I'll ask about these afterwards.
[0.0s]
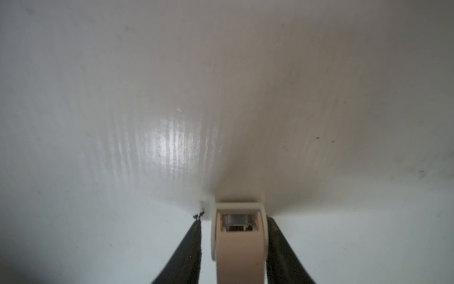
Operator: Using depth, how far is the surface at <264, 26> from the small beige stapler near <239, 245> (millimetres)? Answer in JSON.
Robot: {"value_mm": 89}
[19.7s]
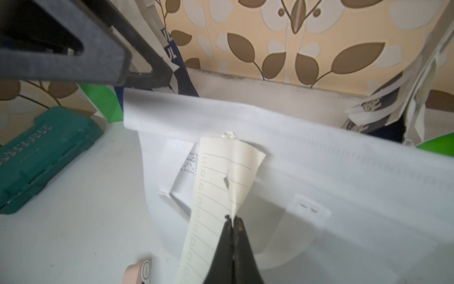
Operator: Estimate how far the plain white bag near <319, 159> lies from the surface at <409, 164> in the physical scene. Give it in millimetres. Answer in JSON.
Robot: {"value_mm": 36}
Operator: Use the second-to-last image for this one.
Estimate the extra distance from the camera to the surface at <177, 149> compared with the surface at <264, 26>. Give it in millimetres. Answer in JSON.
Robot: {"value_mm": 23}
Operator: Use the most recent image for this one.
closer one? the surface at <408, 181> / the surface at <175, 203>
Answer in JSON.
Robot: {"value": "surface at <408, 181>"}
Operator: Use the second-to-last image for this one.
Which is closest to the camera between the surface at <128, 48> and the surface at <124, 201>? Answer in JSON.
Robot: {"value": "surface at <128, 48>"}
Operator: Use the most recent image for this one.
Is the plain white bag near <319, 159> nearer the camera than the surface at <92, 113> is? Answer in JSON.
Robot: {"value": true}
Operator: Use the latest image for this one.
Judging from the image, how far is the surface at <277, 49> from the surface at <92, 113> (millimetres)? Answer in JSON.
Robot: {"value_mm": 658}
